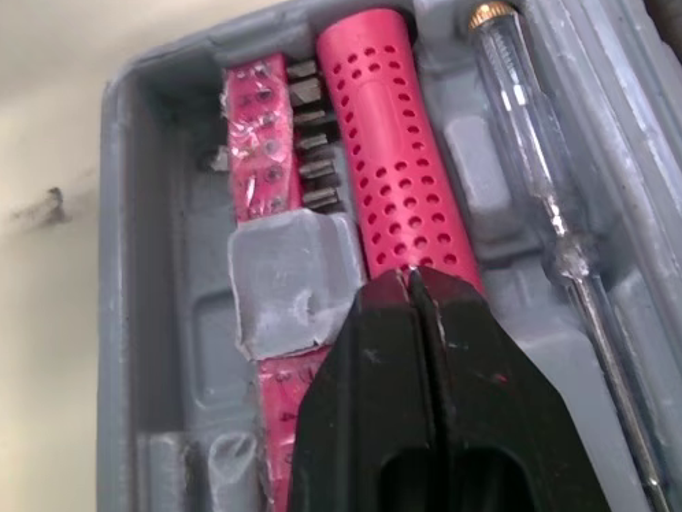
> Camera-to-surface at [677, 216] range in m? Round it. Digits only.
0.08
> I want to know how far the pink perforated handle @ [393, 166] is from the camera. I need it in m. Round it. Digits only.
0.11
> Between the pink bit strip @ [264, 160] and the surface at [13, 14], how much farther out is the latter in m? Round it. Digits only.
0.06
